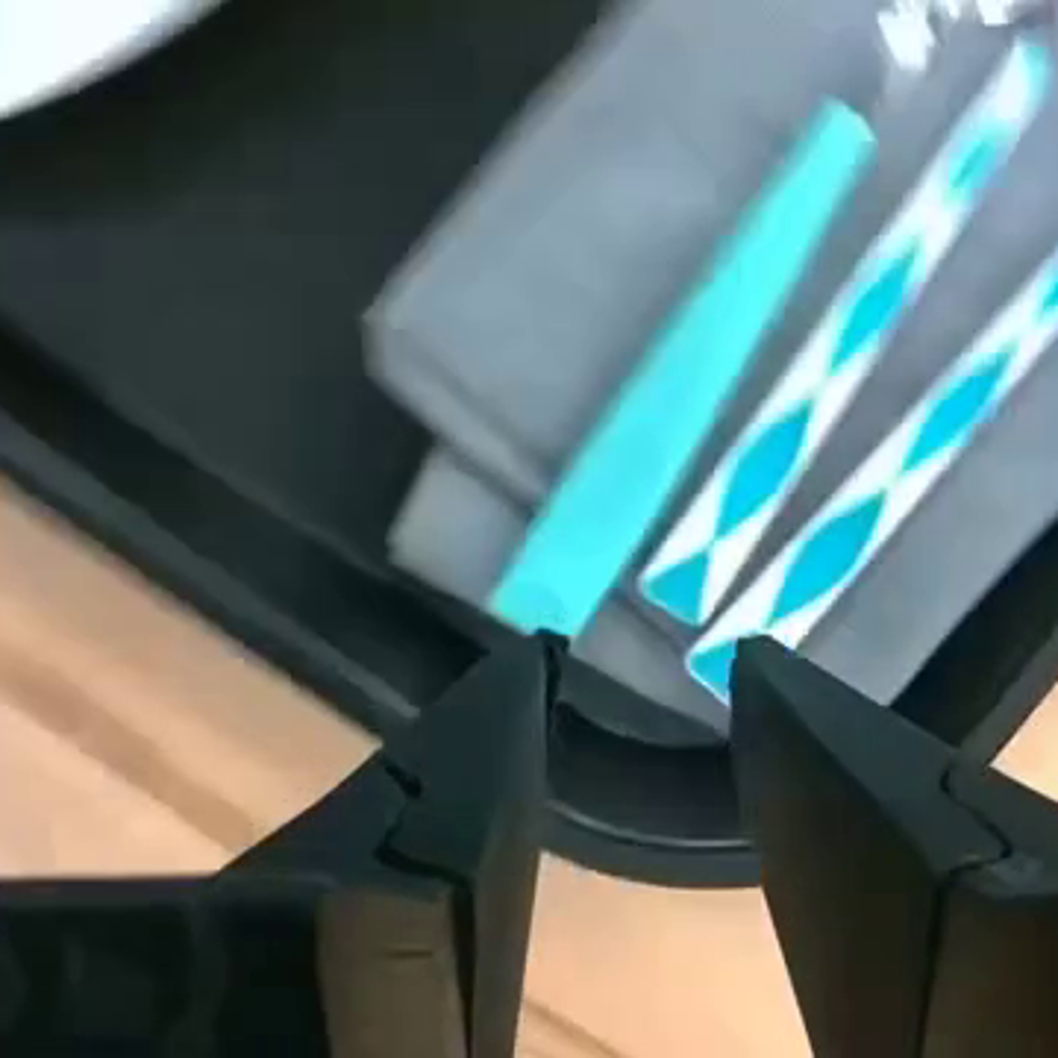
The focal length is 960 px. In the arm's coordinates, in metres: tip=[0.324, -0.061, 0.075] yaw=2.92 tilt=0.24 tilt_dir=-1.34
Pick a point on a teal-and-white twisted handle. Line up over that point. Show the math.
Teal-and-white twisted handle: at (803, 577)
Going straight down, the gripper lands at: (667, 573)
Gap right in the image ~ 0.025 m
Gap up in the image ~ -0.001 m
Image right, in the arm's axes = (cos(yaw), sin(yaw)) = (cos(2.92), sin(2.92)) = (-0.976, 0.220)
Image up, in the arm's axes = (-sin(yaw), cos(yaw)) = (-0.220, -0.976)
Move = gap right * image right + gap up * image up = 0.025 * (-0.976, 0.220) + (-0.001) * (-0.220, -0.976) = (-0.024, 0.006) m
New position = tip + move = (0.324, -0.061) + (-0.024, 0.006) = (0.300, -0.055) m
Length of the move = sqrt((-0.024)**2 + 0.006**2) = 0.025 m
Lined up before the move (within 0.02 m)? 0.025 >= 0.02, so no
